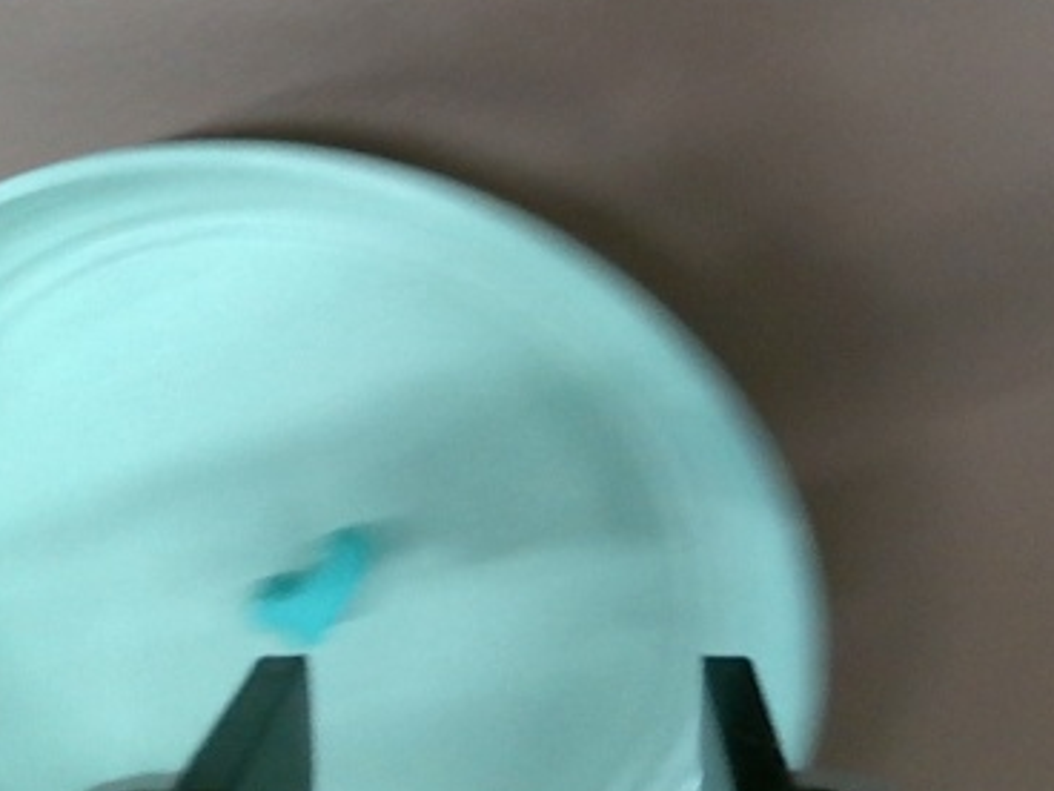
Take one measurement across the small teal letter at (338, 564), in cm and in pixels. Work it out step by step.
Actual span ≈ 3.0 cm
Edges: (271, 632), (375, 528)
Span in pixels = √((375 − 271)² + (632 − 528)²) = 147 px
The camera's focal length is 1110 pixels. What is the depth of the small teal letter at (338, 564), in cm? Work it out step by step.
Depth = focal length × actual span / span in pixels = 1110 × 3.0 / 147 = 22.7 cm
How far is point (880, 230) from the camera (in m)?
0.198
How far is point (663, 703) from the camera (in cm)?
21.8
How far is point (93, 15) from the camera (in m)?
0.189
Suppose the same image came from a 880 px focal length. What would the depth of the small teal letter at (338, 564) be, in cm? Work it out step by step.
Depth = focal length × actual span / span in pixels = 880 × 3.0 / 147 = 18.0 cm
